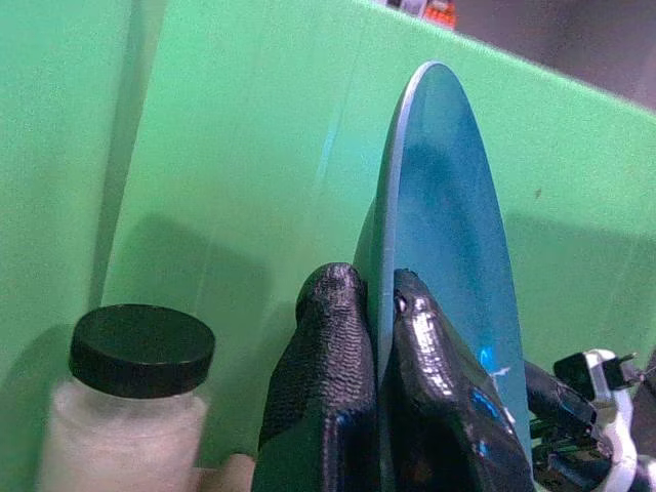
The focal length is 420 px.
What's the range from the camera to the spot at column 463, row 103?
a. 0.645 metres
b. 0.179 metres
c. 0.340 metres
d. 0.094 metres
b.
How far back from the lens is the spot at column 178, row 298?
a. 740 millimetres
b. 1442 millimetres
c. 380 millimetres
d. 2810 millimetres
c.
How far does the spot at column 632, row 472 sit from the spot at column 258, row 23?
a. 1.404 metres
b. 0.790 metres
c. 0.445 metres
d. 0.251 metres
c.
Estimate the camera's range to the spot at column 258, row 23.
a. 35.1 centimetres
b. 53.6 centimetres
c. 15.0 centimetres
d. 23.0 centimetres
a.
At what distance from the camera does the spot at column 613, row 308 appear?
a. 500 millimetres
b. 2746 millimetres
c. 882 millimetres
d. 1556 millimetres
a.
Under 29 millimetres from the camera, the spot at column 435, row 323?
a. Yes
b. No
b.
